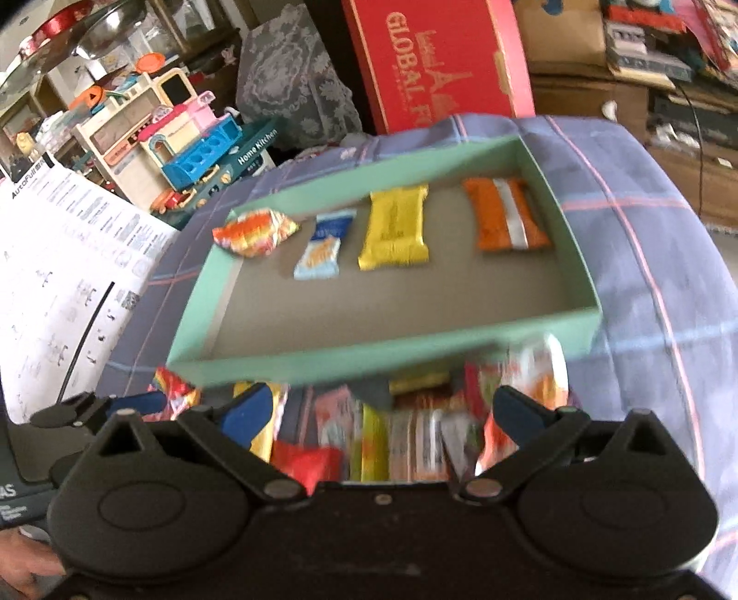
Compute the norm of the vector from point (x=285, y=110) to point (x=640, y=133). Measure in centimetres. 109.0 cm.
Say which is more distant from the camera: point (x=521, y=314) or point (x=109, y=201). Point (x=109, y=201).
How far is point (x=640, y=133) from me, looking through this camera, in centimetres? 55.8 cm.
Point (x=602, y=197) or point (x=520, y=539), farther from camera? Point (x=602, y=197).
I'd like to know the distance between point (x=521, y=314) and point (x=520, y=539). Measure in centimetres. 24.4 cm.
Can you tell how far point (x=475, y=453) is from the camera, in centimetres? 18.9 cm.
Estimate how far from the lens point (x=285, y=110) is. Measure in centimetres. 102.6 cm.
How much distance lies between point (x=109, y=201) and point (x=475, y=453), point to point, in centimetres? 89.3 cm.
